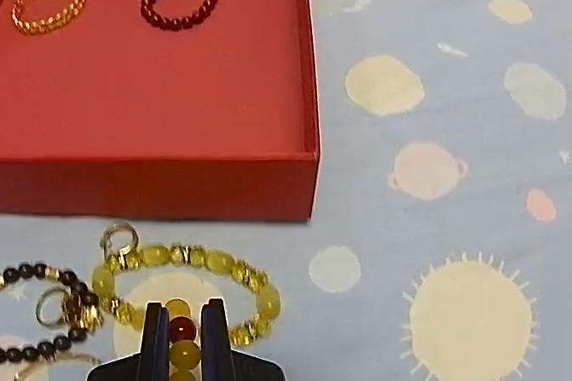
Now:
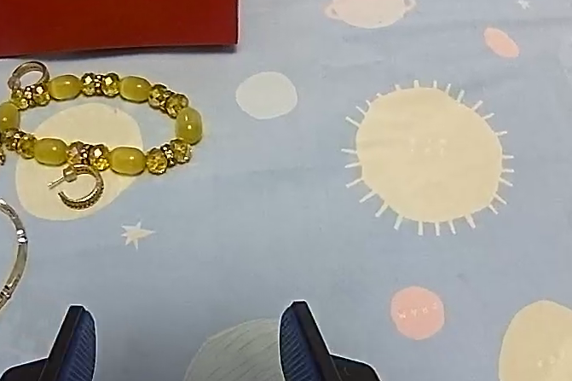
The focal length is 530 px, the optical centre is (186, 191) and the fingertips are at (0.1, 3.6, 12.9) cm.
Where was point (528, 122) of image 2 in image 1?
[558, 285]
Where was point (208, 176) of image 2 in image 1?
[283, 347]
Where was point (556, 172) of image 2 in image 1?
out of view
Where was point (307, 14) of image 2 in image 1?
[371, 184]
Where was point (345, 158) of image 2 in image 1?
[400, 331]
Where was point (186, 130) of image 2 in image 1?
[266, 308]
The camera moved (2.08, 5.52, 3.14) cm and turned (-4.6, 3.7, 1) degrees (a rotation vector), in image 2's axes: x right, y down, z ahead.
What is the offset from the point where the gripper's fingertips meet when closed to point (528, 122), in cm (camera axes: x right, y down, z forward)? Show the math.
Match in image 1: (558, 285)
Lens distortion: too large to triangulate
Depth by eye ~ 19.1 cm
Right of the camera ~ 14.6 cm
Down from the camera ~ -2.9 cm
Offset = (right, down, depth) - fingertips = (14.6, -2.9, 19.1) - (0.1, 3.6, 12.9) = (14.5, -6.5, 6.2) cm
Between the fingers? no
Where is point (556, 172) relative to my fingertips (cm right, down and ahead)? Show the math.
Match in image 1: out of view, so can't triangulate
Depth by eye ~ 17.8 cm
Right of the camera ~ 15.1 cm
Down from the camera ~ -0.8 cm
Offset = (right, down, depth) - fingertips = (15.1, -0.8, 17.8) - (0.1, 3.6, 12.9) = (15.0, -4.4, 4.9) cm
Between the fingers? no
